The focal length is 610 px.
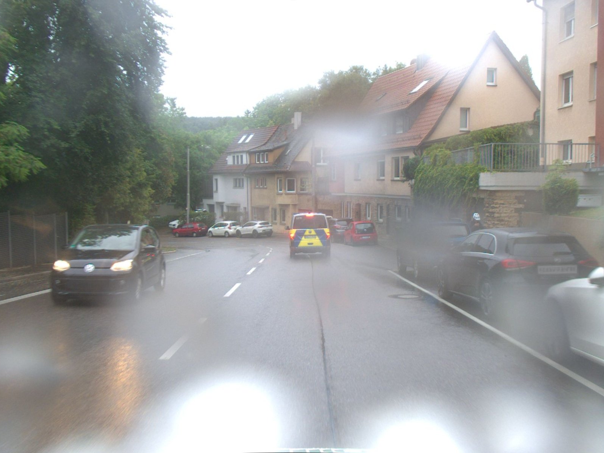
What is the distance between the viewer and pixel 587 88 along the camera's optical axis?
25.1 meters

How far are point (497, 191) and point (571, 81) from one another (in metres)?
9.05

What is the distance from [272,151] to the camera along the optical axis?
61067 mm

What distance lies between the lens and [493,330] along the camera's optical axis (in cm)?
910

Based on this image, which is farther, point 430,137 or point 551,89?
point 430,137

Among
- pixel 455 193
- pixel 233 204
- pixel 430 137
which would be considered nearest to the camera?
pixel 455 193

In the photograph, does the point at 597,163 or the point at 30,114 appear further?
the point at 597,163

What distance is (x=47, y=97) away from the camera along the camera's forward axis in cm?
1795

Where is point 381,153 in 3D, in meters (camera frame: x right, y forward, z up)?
(5.44, 41.91, 4.76)

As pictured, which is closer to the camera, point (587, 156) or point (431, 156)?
point (587, 156)

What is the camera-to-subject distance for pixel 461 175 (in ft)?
77.5

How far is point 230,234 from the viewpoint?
60484 millimetres

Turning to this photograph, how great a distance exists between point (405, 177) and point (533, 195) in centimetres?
1620

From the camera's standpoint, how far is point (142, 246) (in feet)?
40.7

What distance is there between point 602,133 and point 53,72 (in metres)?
18.2

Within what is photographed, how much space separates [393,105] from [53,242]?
26578 mm

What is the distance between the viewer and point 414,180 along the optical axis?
3261cm

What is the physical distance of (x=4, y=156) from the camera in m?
15.5

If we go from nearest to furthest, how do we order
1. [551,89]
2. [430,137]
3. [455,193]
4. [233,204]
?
[455,193], [551,89], [430,137], [233,204]

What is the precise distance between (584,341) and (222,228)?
55925 millimetres

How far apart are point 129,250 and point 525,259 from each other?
7123 millimetres

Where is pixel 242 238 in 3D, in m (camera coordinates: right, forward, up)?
(-5.75, 58.39, -1.04)

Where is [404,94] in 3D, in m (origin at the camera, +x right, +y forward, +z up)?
(7.29, 43.67, 9.01)
